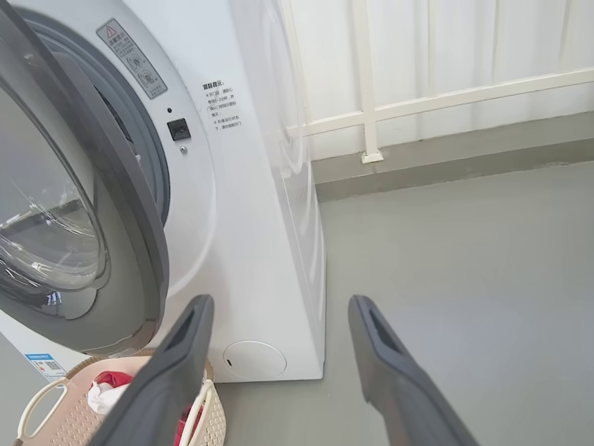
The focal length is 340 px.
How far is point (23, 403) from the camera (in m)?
0.715
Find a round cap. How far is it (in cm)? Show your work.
Position in the image: (254, 358)
Edges: (225, 362), (285, 359)
Size in the image = √((285 − 225)² + (362 − 359)²) = 60 px
Actual size ≈ 10.3 cm
Depth = focal length × actual size ÷ size in the image = 340 × 10.3 ÷ 60 = 58.4 cm
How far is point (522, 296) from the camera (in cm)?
61.5
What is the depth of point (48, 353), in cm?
62.7
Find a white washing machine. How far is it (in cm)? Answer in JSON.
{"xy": [257, 229], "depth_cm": 41.1}
